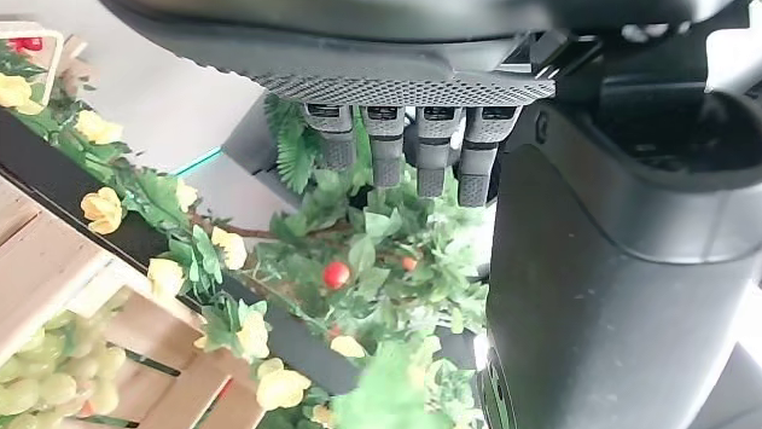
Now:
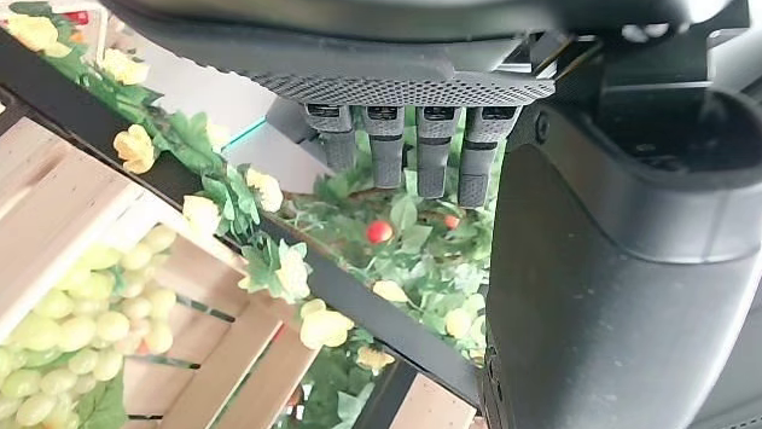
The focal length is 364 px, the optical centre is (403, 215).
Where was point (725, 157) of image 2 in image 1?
on the gripper
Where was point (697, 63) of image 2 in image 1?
on the gripper
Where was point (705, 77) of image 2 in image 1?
on the gripper
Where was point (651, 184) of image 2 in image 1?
on the gripper
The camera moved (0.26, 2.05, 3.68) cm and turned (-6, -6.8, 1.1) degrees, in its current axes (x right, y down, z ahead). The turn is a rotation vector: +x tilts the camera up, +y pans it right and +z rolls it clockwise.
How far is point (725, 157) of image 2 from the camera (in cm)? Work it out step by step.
In image 1: it moves with the camera, so can't triangulate
Depth ~ 5.5 cm
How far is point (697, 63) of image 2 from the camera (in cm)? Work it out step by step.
In image 1: it moves with the camera, so can't triangulate
Depth ~ 5.6 cm
